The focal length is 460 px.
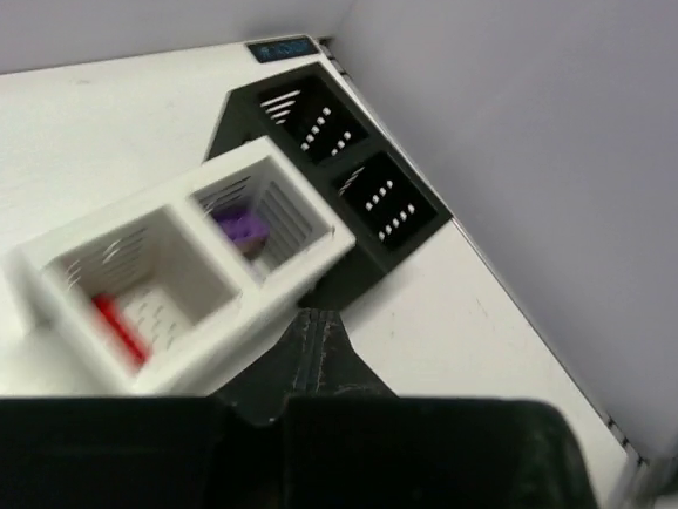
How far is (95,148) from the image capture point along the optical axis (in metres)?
0.43

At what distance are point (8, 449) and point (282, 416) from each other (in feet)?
0.07

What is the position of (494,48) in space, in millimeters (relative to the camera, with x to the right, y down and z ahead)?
(185, -245, 554)

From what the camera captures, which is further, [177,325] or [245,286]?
[177,325]

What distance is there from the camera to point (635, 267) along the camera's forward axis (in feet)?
1.76

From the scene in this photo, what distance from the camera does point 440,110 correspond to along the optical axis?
63.3cm

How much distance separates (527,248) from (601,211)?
104 mm

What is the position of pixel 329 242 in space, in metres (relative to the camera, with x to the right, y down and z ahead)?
(-0.007, -0.009, 0.334)

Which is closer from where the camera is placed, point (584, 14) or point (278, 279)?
point (278, 279)

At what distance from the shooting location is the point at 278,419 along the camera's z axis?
4.3cm

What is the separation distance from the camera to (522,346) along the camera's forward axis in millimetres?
567

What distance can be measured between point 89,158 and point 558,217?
52.8 centimetres

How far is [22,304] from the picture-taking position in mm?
341

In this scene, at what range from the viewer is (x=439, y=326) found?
1.704 feet

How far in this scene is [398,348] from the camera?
1.574 feet

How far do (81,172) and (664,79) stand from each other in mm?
562

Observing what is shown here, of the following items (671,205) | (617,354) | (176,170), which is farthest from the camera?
(617,354)

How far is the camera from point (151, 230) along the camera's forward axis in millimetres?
301

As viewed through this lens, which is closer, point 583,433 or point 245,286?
point 245,286

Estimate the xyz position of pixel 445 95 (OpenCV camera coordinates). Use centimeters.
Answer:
(14.1, -21.1, 61.9)

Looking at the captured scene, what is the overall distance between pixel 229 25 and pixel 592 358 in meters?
0.63

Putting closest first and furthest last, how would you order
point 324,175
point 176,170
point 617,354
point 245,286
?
point 245,286
point 324,175
point 176,170
point 617,354

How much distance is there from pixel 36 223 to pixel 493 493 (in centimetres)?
43.1
